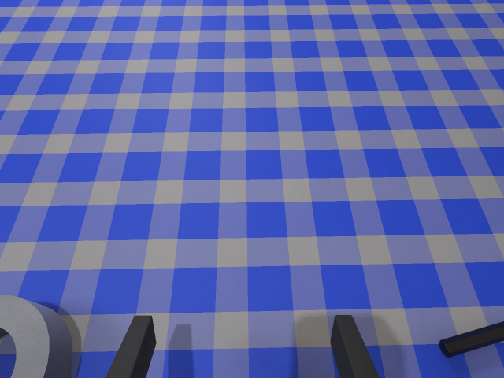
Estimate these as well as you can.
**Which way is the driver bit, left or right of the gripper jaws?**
right

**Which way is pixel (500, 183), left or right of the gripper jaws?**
right

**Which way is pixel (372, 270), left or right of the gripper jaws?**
right

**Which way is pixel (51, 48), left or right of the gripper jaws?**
left

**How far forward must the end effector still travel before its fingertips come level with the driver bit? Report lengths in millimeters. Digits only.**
11

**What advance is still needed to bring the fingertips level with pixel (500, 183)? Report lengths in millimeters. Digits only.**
84

